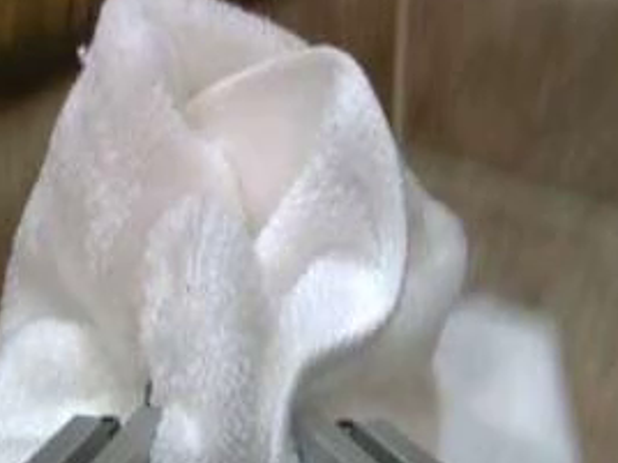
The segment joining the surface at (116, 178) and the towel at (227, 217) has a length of 1.6 inches.
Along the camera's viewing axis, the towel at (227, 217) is 7.8 inches out.
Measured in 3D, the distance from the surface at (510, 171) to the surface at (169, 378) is 16.1 inches.
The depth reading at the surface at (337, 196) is 8.3 inches.
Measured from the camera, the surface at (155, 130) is 8.5 inches away.
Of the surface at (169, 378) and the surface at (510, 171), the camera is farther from the surface at (510, 171).
